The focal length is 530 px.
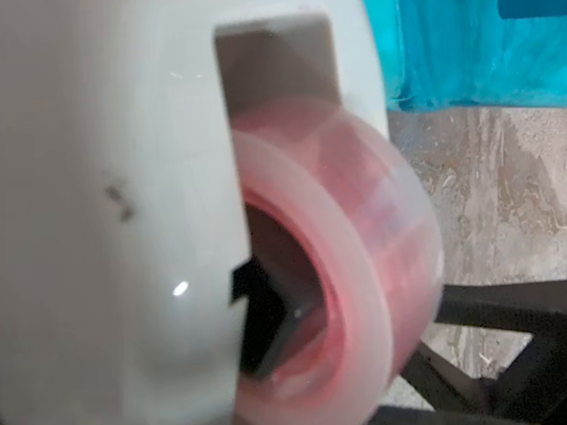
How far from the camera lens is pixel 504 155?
25.5 cm

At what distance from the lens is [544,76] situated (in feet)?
0.42

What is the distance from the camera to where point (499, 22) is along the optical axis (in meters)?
0.13

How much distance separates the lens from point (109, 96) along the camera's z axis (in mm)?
57

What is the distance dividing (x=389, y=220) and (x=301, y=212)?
0.01 m

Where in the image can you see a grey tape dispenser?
(86, 190)

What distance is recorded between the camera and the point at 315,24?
0.08 meters

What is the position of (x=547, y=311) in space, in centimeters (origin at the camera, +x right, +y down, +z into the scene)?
(7.8, 2.7, 15.1)

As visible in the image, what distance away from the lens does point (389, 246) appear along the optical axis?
0.238 feet

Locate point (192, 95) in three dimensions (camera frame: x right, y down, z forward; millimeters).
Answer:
(-10, -13, 62)

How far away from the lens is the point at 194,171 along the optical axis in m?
0.06

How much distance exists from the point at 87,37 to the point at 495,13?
10.7 cm

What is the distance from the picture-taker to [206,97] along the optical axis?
0.207 feet
